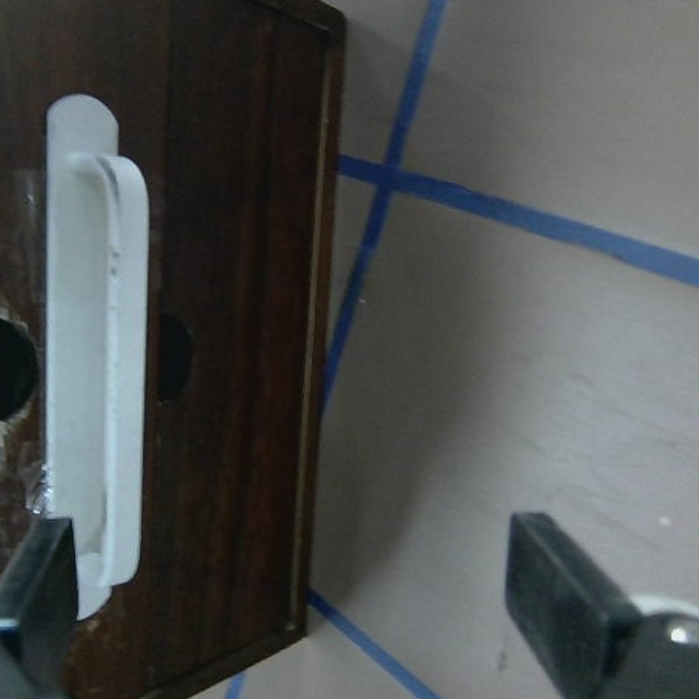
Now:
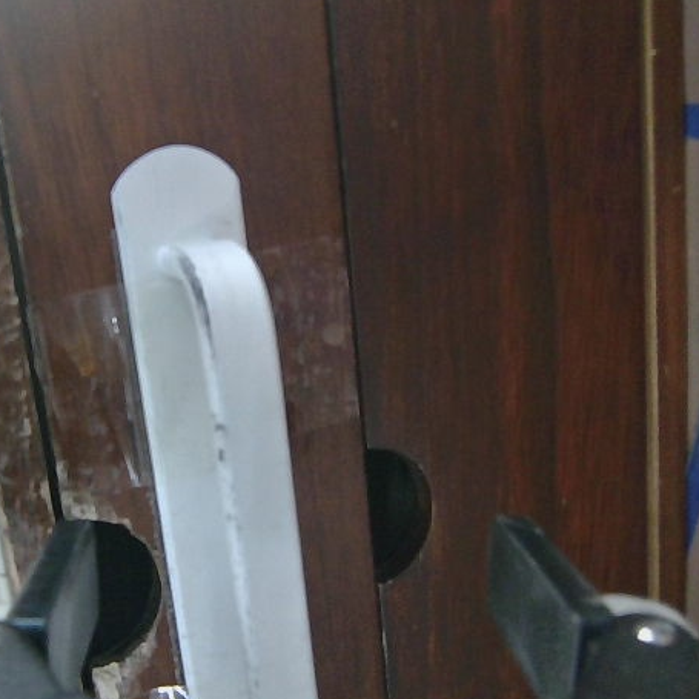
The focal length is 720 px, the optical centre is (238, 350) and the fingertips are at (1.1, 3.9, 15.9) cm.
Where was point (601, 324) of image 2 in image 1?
[289, 268]
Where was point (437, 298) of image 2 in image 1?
[208, 230]
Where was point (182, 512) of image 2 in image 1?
[62, 323]
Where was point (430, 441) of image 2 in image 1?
[196, 317]
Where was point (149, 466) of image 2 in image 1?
[44, 291]
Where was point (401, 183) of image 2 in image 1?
[197, 155]
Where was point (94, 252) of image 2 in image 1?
[32, 147]
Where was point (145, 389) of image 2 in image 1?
[52, 240]
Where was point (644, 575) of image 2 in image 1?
[298, 429]
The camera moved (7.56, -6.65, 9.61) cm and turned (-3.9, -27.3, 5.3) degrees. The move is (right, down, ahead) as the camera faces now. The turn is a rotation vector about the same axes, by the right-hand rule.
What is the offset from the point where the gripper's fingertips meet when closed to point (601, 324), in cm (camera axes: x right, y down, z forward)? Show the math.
Same point in image 1: (289, 268)
Lens distortion: small
Without the rotation = (289, 268) rotated by (3.9, 27.3, -5.3) degrees = (667, 176)
Shift in y = 176 - 324 = -148 px
Pixels from centre = 176 - 350 = -174 px
Depth = (focal length * move down - pixels from centre * move ahead) / shift = (720 * (-6.65) - (-174) * 9.61) / (-148) = (-4788 - (-1672.14)) / (-148) = -3115.86 / (-148) = 21.1 cm
Right of the camera = (x - centre x) * depth / focal length = (601 - 238) * 21.1 / 720 = 10.6 cm
Down from the camera = (y - centre y) * depth / focal length = (324 - 350) * 21.1 / 720 = -0.8 cm
Offset = (right, down, depth) - fingertips = (10.6, -0.8, 21.1) - (1.1, 3.9, 15.9) = (9.5, -4.7, 5.2) cm
Would the fingertips close on that exact spot? no
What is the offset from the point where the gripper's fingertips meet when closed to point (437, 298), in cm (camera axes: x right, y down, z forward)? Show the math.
Same point in image 1: (208, 230)
Lens distortion: small
Without the rotation = (208, 230) rotated by (3.9, 27.3, -5.3) degrees = (559, 150)
Shift in y = 150 - 298 = -148 px
Pixels from centre = 150 - 350 = -200 px
Depth = (focal length * move down - pixels from centre * move ahead) / shift = (720 * (-6.65) - (-200) * 9.61) / (-148) = (-4788 - (-1922)) / (-148) = -2866 / (-148) = 19.4 cm
Right of the camera = (x - centre x) * depth / focal length = (437 - 238) * 19.4 / 720 = 5.4 cm
Down from the camera = (y - centre y) * depth / focal length = (298 - 350) * 19.4 / 720 = -1.4 cm
Offset = (right, down, depth) - fingertips = (5.4, -1.4, 19.4) - (1.1, 3.9, 15.9) = (4.3, -5.3, 3.5) cm
Would the fingertips close on that exact spot? no
